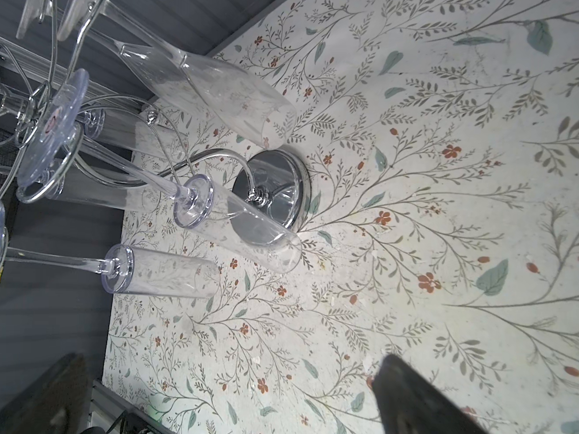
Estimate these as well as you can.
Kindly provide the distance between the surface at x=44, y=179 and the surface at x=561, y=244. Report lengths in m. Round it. about 0.38 m
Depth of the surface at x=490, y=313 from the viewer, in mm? about 303 mm
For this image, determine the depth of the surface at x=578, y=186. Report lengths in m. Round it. about 0.29 m
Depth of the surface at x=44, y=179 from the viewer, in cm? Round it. about 14 cm
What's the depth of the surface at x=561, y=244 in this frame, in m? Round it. about 0.29 m
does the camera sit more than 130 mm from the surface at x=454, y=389 yes
